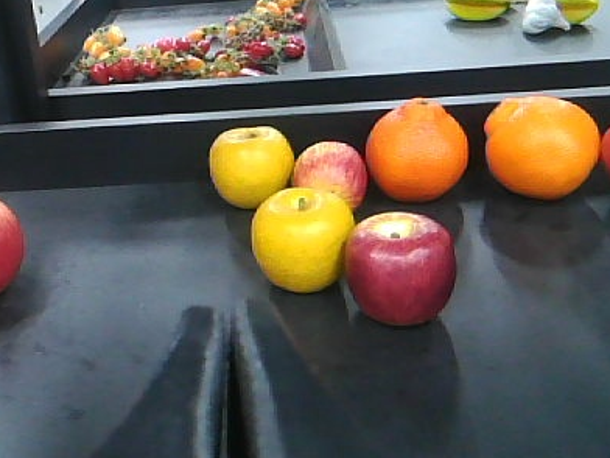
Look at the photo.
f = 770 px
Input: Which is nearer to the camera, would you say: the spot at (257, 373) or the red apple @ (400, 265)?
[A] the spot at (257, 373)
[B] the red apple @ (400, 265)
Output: A
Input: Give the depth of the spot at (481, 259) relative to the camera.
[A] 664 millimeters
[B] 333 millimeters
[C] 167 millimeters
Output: A
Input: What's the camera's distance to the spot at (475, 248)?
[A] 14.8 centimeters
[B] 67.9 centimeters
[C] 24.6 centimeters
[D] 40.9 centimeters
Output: B
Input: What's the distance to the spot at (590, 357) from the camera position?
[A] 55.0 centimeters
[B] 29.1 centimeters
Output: A
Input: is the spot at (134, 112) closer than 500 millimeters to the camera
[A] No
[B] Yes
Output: A
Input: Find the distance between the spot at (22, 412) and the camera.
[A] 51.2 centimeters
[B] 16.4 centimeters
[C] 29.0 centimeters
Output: A
